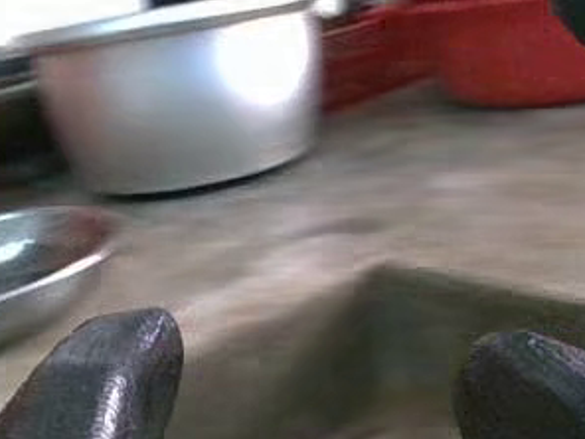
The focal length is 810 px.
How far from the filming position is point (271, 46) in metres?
0.55

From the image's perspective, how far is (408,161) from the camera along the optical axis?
0.56 m

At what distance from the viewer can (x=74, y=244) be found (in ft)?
1.42

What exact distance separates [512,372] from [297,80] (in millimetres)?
503

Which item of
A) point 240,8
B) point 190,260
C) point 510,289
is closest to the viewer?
point 510,289

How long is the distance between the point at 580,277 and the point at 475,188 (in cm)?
14.7

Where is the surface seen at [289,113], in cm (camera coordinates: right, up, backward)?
(-0.3, 7.5, -58.0)

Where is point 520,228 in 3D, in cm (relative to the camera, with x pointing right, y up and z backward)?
(11.0, -0.5, -39.2)

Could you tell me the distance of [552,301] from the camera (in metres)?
0.31

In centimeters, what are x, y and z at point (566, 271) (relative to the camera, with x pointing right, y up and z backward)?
(11.2, -2.2, -33.2)

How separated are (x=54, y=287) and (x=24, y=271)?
95 millimetres

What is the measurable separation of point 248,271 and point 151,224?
0.439 feet

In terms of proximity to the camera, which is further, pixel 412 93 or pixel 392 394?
pixel 412 93

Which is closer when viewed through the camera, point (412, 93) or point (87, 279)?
point (87, 279)

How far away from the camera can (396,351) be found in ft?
1.26

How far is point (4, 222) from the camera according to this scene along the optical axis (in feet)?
1.50

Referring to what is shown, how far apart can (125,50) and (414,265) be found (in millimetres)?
256

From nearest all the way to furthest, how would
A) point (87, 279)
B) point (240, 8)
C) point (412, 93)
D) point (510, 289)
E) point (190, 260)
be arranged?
point (510, 289), point (87, 279), point (190, 260), point (240, 8), point (412, 93)

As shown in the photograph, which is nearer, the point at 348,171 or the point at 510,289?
the point at 510,289

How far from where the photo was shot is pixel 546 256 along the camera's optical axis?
0.35 meters

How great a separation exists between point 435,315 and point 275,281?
0.08 m

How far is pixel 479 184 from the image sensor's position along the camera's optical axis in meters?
0.47

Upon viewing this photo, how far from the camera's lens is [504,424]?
0.09 metres
